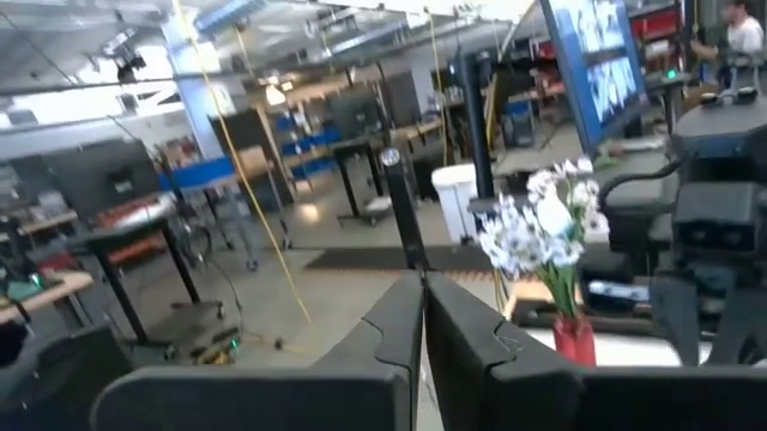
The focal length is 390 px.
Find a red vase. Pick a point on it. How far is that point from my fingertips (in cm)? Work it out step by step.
Where the fingertips would meet: at (423, 287), depth ≈ 11.0 cm
Red vase: at (573, 331), depth ≈ 53.9 cm
Ahead = object depth - fingertip depth = 53.9 - 11.0 = 42.9 cm
Right of the fingertips ≈ 25.0 cm
Down from the fingertips ≈ 13.7 cm
Distance = sqrt(ahead^2 + right^2 + down^2) = sqrt(42.9^2 + 25.0^2 + 13.7^2) = 51.5 cm
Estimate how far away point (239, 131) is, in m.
4.725
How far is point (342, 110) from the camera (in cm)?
400.3
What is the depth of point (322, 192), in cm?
627.2
